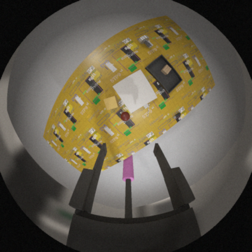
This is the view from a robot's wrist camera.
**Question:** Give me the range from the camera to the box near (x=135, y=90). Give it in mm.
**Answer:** Roughly 296 mm.

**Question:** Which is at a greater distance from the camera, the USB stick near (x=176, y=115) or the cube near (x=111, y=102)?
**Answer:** The USB stick lies farther out.

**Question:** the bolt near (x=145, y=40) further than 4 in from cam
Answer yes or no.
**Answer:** yes

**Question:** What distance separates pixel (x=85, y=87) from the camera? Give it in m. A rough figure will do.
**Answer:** 0.31 m or so.

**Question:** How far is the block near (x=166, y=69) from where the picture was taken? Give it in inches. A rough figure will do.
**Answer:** Estimated at 10 in.

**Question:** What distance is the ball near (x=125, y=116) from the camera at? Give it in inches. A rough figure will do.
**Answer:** Depth: 13 in.

